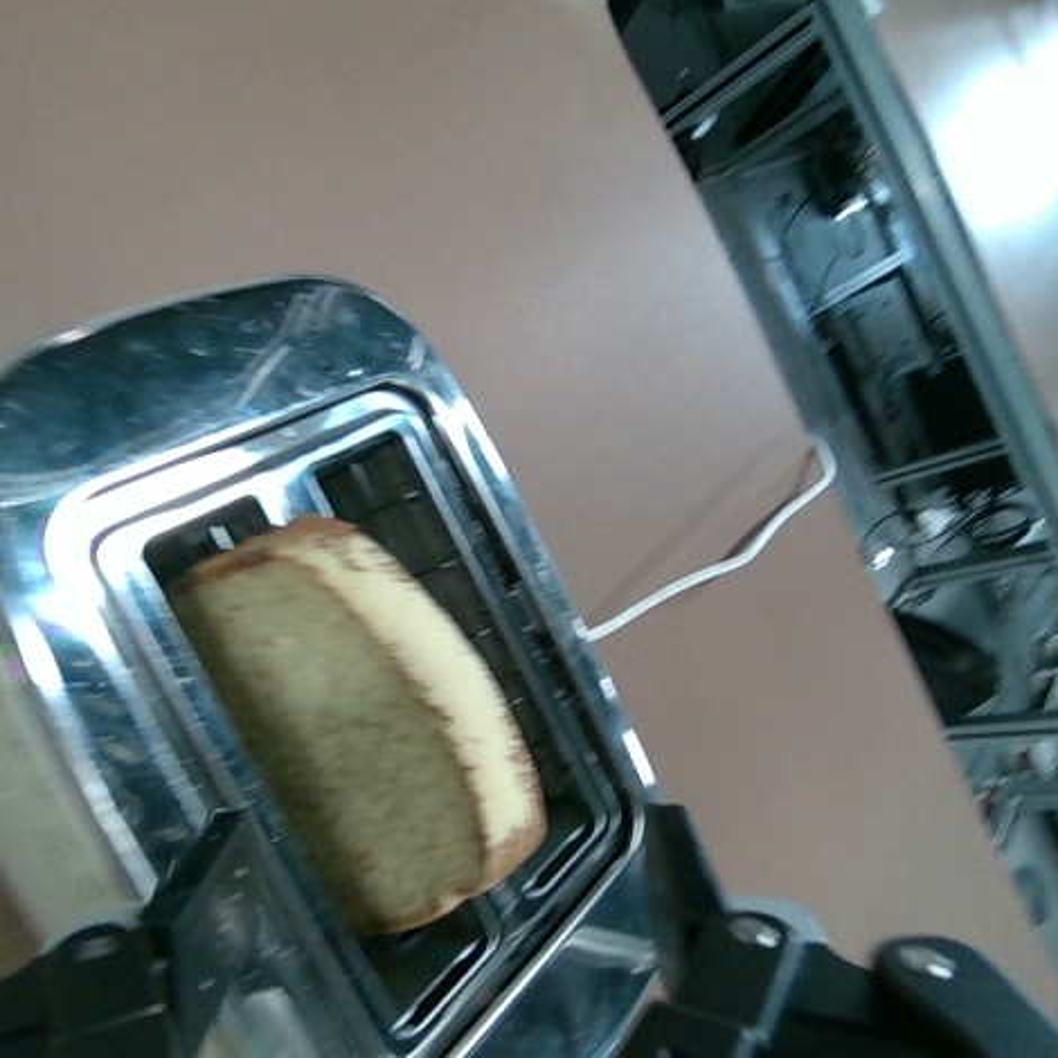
For the bread to get to the toaster, it must be dragged across the image to the left.
the on-screen vertical direction for getting the bread to the toaster is up
